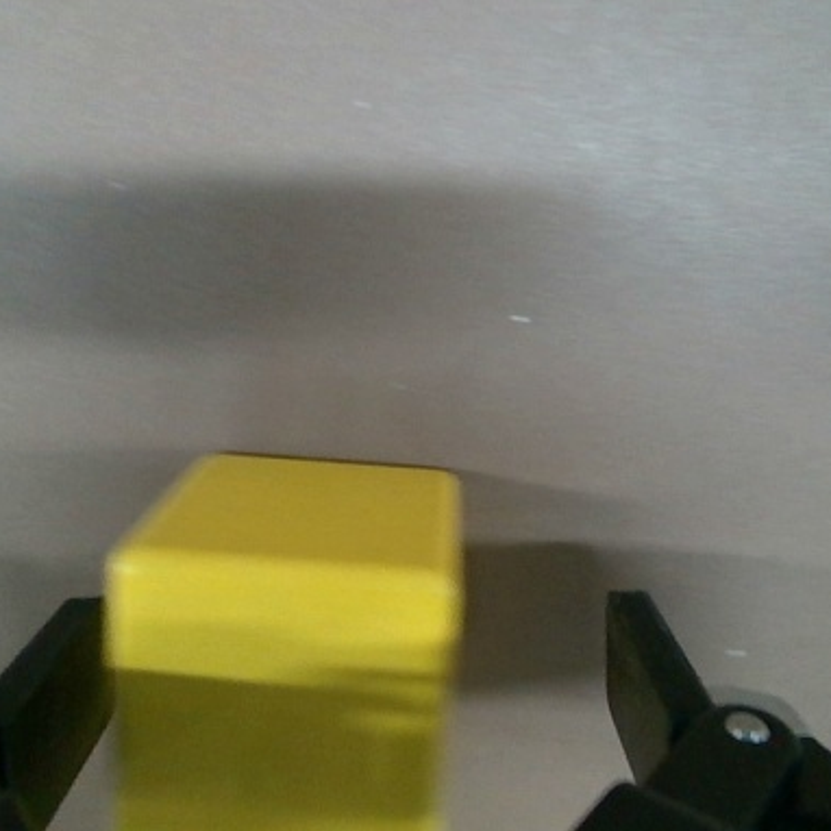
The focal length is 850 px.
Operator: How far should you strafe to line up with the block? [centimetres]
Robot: left by 0.8
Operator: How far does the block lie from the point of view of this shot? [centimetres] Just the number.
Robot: 12.1
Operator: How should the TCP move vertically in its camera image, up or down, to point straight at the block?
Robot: up
